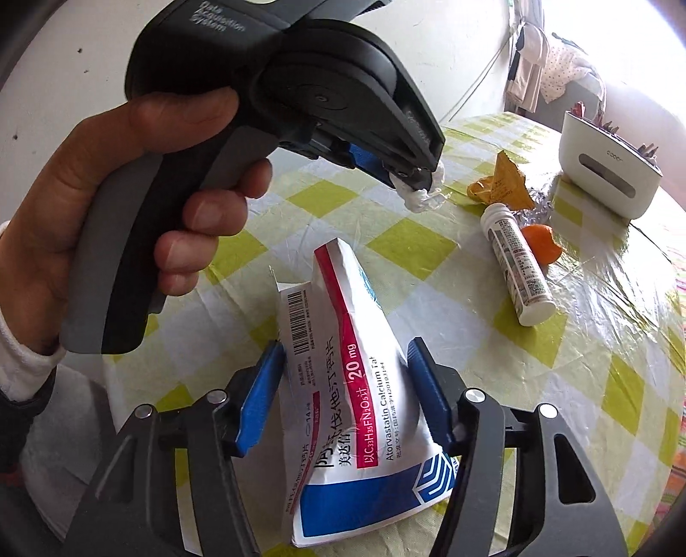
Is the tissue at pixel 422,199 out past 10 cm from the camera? Yes
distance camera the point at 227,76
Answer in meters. Approx. 0.048 m
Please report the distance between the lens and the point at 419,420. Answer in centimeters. Approx. 9.1 cm
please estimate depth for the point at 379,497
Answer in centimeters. Approx. 7.0 cm
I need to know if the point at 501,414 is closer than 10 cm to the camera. Yes
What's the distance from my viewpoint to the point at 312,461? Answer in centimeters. Approx. 7.9 cm
